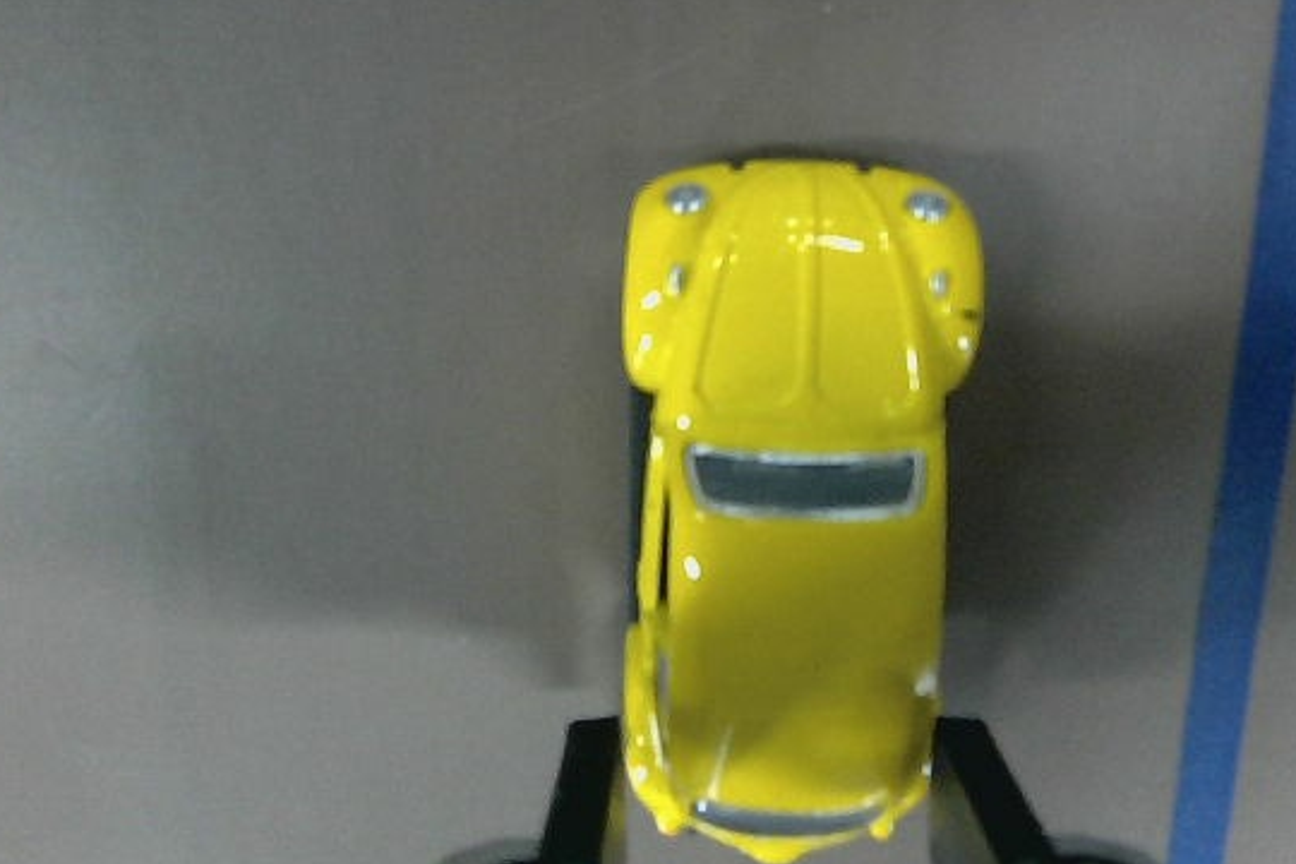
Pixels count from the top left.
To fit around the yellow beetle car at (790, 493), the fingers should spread 3.9 centimetres.
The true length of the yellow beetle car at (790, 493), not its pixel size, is 9.1 centimetres.
